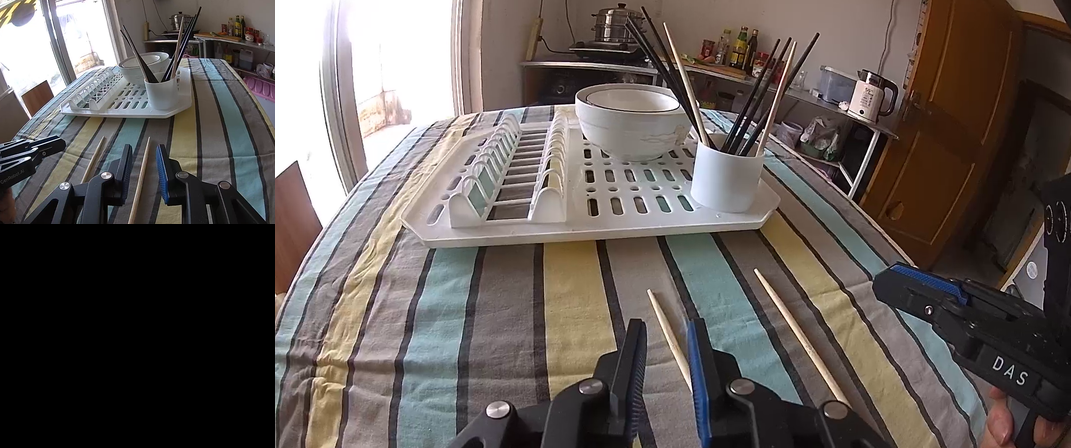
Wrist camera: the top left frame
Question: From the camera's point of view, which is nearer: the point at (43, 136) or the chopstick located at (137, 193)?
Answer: The chopstick located at (137, 193)

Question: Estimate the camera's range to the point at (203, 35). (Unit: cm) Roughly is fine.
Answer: About 102 centimeters

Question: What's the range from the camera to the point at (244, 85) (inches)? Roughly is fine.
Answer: About 13 inches

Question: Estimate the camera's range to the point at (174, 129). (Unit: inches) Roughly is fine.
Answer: About 10 inches

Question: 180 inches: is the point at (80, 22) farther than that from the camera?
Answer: No

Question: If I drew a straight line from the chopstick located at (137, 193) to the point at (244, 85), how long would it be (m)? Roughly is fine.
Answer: About 0.40 meters

